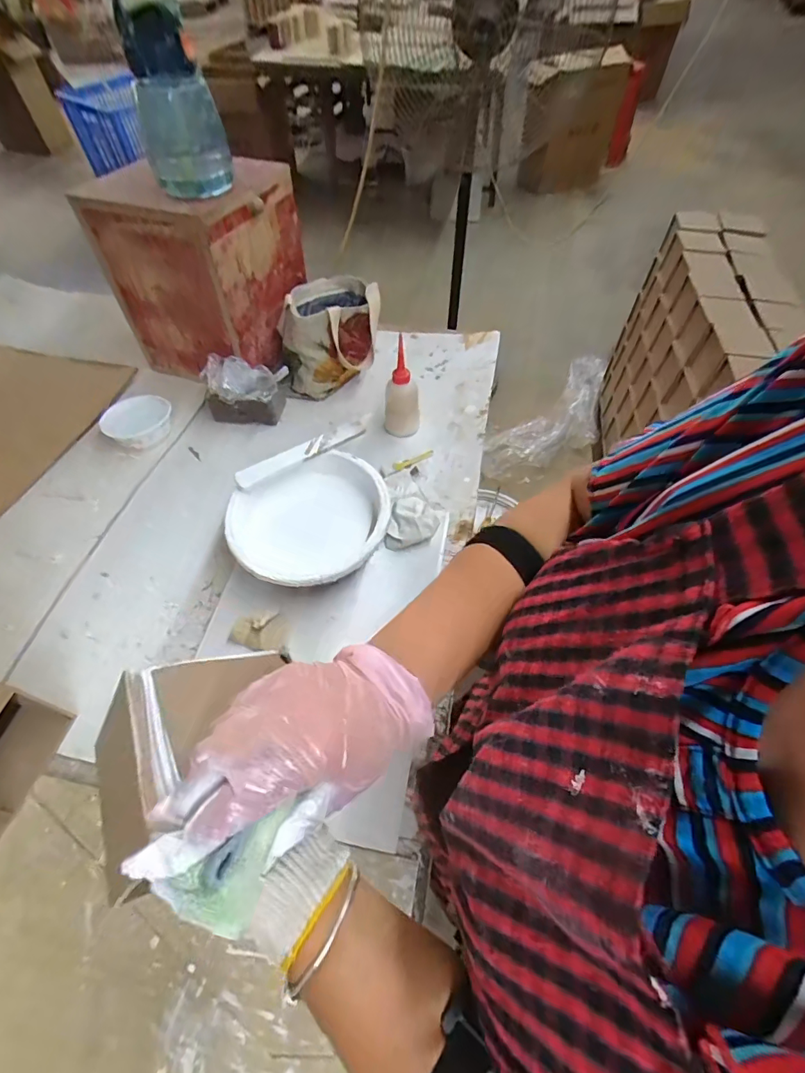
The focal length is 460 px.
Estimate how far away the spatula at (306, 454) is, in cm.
68.2
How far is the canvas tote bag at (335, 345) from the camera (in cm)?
88.6
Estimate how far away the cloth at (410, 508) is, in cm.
69.4
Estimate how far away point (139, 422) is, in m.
0.781
